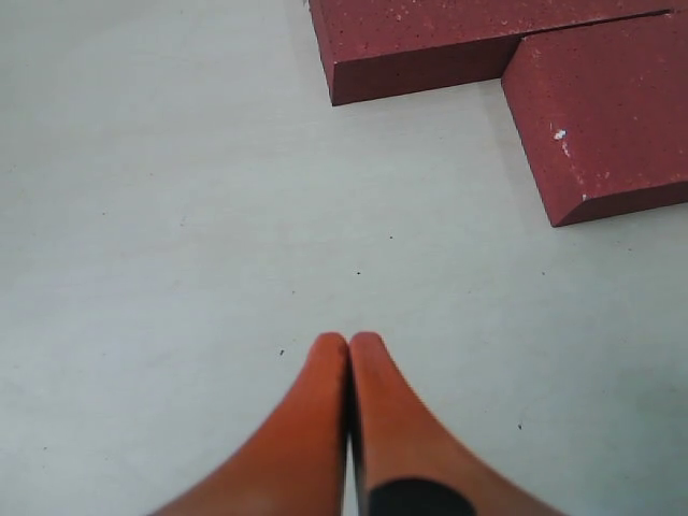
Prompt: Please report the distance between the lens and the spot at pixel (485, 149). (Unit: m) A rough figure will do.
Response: around 0.38 meters

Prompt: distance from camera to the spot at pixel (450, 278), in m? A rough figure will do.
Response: around 0.35 meters

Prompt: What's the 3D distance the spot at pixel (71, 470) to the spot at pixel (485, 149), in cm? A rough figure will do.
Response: around 33 centimeters

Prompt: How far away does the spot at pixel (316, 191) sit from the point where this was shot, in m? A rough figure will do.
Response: around 0.37 meters

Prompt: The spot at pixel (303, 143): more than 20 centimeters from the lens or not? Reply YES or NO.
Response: YES

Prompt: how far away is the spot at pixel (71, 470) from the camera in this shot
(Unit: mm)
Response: around 306 millimeters

